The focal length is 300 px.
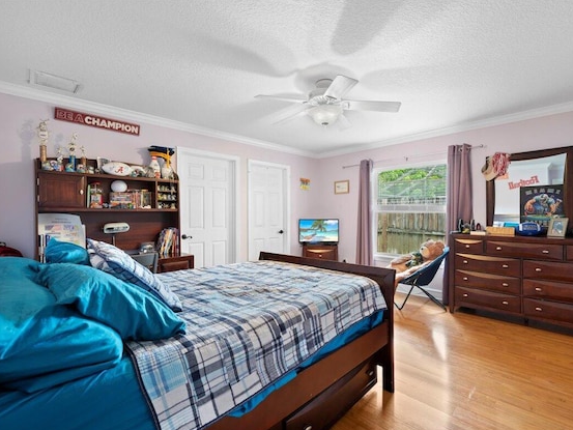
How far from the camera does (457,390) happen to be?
6.62ft

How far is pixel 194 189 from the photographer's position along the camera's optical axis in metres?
4.19

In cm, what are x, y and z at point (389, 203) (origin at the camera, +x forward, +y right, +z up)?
(488, 173, 19)

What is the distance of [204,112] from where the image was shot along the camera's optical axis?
3.55 meters

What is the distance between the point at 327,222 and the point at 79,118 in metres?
3.76

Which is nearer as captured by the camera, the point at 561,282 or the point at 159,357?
the point at 159,357

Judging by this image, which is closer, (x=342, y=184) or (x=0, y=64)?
(x=0, y=64)

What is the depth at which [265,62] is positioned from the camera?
2.36m

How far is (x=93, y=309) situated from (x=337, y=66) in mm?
2286

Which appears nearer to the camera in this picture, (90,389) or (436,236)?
(90,389)

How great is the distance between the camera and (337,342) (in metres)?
1.73

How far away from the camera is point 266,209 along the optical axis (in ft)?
16.7

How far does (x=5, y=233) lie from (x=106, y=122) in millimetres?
1435

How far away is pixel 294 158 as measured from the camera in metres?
5.45

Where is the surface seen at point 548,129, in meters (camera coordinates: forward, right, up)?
(3.25, 3.02, 0.99)

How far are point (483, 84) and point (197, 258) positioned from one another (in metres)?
3.91

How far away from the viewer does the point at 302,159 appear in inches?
220

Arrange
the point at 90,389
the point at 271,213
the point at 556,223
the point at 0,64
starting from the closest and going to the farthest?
the point at 90,389 < the point at 0,64 < the point at 556,223 < the point at 271,213

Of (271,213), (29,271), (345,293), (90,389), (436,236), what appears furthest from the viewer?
(271,213)

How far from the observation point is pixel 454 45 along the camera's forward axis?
206 centimetres

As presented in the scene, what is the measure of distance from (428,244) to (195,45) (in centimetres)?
357

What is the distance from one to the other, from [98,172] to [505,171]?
4718 millimetres

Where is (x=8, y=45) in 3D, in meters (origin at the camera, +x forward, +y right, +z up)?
(2.23, -1.96, 1.21)
